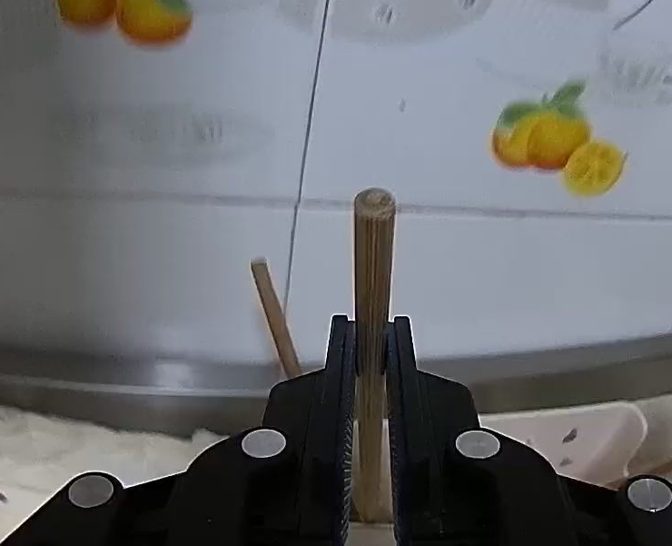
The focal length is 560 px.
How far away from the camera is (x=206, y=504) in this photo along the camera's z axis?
0.236 feet

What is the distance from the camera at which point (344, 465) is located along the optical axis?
8.6 cm

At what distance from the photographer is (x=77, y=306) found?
30.4 cm

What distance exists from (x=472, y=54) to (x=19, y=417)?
1.054ft

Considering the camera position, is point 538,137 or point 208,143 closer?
point 208,143

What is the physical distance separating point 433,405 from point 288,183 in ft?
0.67

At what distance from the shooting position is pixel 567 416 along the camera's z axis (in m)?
0.30

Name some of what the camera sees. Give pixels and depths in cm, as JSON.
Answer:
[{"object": "holder", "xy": [585, 428], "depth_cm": 30.6}, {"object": "wooden chopstick", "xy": [371, 296], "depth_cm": 11.6}]

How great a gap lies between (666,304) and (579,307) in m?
0.10

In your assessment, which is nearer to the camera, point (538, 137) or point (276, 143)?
point (276, 143)

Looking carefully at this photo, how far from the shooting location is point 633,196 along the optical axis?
0.33 metres

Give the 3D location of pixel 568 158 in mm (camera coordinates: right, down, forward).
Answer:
(137, -65, 306)

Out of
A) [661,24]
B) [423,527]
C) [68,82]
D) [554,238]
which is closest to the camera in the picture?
[423,527]

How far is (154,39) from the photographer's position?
0.755 ft

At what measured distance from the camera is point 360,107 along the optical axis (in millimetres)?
268

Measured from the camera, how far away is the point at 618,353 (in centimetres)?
40.0

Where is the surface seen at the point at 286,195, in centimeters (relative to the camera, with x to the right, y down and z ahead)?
(-2.6, -4.0, 28.8)

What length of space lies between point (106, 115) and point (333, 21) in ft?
0.39
